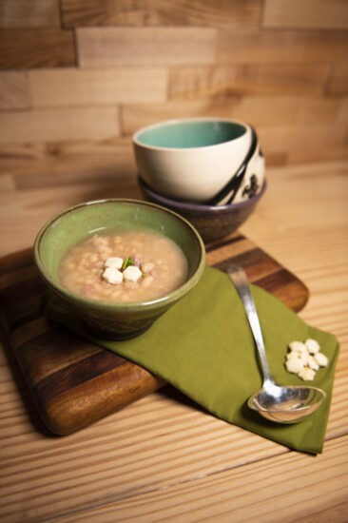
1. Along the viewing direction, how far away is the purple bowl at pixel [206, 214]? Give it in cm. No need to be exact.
That's 65cm.
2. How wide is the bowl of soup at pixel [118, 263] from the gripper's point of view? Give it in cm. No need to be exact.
14cm, roughly.
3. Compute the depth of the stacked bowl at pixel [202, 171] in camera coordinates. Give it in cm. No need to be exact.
Somewhere near 63cm.
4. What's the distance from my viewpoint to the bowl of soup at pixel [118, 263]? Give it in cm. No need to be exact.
It's 53cm away.
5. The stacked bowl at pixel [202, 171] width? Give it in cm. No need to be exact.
roughly 14cm
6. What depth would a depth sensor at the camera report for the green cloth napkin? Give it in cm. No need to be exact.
Roughly 54cm from the viewpoint.
